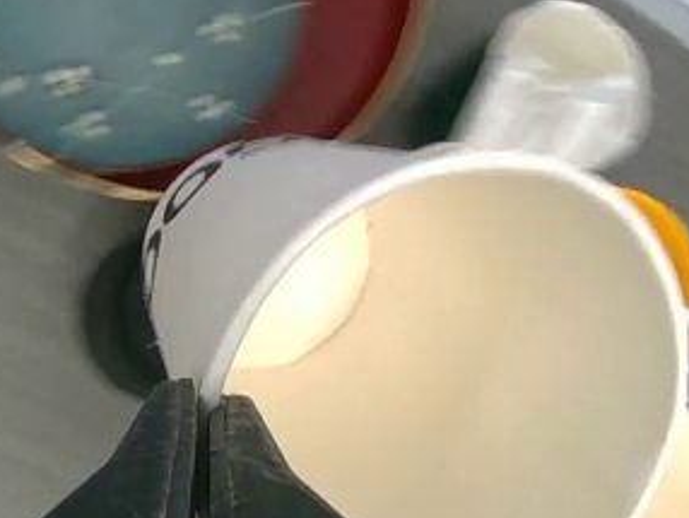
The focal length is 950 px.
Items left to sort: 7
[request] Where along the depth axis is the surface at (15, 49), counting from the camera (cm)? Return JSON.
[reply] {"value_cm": 46.0}
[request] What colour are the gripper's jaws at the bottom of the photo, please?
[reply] Dark grey to black
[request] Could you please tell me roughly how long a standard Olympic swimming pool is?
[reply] A standard Olympic swimming pool is 50 metres long.
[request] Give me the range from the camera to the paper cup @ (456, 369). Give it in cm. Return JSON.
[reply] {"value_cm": 20.9}
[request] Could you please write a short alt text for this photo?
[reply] A gripper at the rim of an empty paper cup, with a decorated round dish behind it.
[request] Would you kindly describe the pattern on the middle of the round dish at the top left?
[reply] It has small pale flower-like shapes joined by thin, light lines.
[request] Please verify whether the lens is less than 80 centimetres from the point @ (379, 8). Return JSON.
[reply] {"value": true}
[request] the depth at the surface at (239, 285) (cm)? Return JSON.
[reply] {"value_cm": 13.9}
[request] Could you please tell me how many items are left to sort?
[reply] 7 items
